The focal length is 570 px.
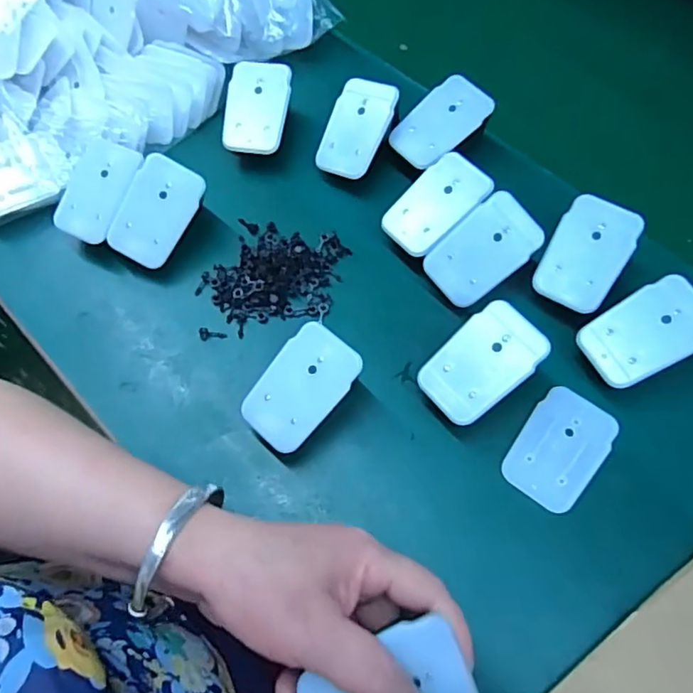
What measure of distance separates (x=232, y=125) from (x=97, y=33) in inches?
5.41

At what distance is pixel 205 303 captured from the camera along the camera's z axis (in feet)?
1.255

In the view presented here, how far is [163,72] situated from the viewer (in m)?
0.443

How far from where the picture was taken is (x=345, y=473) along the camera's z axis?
33.4 centimetres

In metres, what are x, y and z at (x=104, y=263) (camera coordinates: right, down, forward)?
(-0.169, -0.058, 0.397)

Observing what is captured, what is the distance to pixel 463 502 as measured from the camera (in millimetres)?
326

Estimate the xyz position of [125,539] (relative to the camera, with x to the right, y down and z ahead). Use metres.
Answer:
(-0.095, 0.083, 0.243)

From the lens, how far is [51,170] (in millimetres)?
412

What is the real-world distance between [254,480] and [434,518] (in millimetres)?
106

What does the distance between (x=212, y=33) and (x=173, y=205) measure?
16.5 cm

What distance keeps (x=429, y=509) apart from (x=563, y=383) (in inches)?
4.45

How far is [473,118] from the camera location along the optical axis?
1.298ft

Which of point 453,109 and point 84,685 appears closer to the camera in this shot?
point 84,685

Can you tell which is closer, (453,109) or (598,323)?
(598,323)

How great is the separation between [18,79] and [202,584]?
1.259 feet

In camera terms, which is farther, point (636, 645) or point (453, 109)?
point (453, 109)

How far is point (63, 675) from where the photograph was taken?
8.64 inches

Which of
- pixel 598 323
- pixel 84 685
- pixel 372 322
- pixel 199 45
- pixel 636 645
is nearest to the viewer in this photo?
pixel 84 685

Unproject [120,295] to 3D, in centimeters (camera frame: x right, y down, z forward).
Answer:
(-15.4, -3.5, 38.8)

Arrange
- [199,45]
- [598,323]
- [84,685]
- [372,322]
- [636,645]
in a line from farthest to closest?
[199,45] → [372,322] → [598,323] → [636,645] → [84,685]

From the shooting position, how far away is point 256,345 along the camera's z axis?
371 mm

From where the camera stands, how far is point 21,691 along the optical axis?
20.2cm
